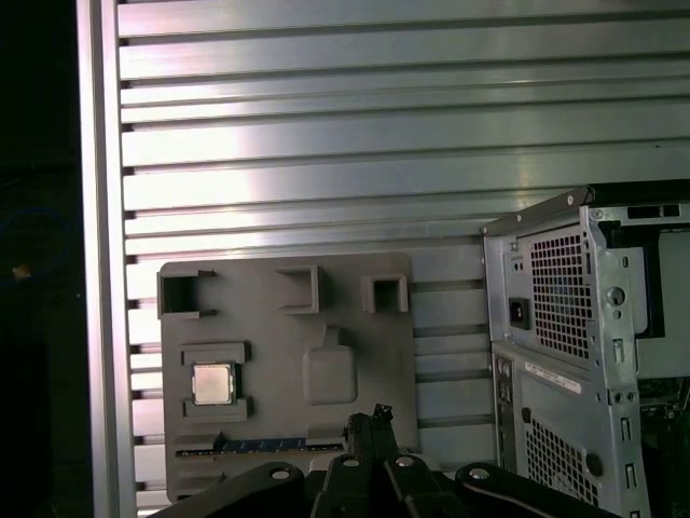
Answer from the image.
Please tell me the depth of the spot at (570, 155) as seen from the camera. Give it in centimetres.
It's about 38.7cm away.
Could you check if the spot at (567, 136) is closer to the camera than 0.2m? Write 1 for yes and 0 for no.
0
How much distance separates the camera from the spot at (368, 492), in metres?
The depth is 0.093m.
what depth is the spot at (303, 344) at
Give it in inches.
Maybe 14.6in.
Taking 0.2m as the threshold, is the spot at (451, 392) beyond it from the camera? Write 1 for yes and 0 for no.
1
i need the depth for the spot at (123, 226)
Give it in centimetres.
The spot at (123, 226) sits about 38.6cm away.
